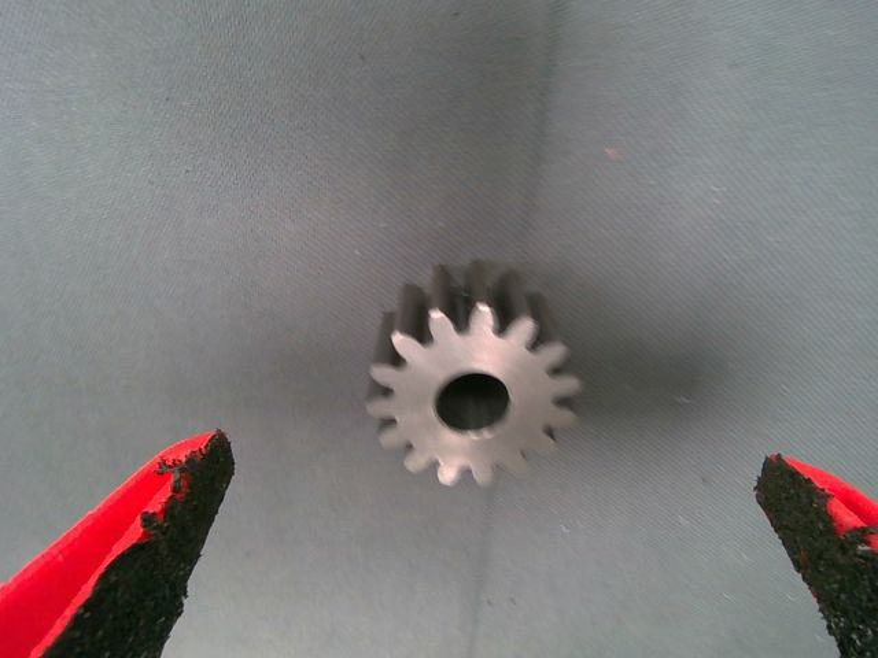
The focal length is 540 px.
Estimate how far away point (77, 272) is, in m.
0.117
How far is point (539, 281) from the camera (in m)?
0.121
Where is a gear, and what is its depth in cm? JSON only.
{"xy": [476, 394], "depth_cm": 11.1}
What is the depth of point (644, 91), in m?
0.104
